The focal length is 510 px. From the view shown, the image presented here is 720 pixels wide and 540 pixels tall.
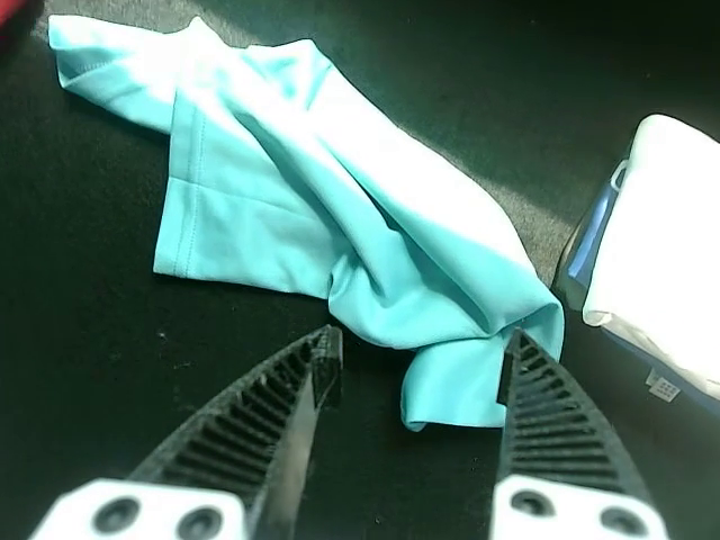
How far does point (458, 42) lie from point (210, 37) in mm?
173

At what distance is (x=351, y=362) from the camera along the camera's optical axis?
316mm

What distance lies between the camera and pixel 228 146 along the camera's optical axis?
0.30 meters

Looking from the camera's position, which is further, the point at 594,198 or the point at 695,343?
the point at 594,198

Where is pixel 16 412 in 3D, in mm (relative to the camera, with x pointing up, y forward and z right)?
(-85, 291, -193)

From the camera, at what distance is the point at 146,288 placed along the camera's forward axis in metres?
0.31

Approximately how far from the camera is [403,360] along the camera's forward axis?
0.32m

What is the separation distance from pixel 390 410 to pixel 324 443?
0.04 m

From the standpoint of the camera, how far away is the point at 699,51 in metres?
0.39

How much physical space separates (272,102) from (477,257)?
14.9 centimetres

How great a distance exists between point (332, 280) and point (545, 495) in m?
0.24

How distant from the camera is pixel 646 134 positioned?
30.5cm

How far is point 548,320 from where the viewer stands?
0.971 ft

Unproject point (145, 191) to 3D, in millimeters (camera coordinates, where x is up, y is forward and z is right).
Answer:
(45, 323, -132)

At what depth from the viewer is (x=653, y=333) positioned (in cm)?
26.8

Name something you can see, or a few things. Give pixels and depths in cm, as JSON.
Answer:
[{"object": "light blue shirt", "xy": [326, 214], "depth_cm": 30.7}, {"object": "white shirt", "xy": [664, 270], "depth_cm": 27.8}]
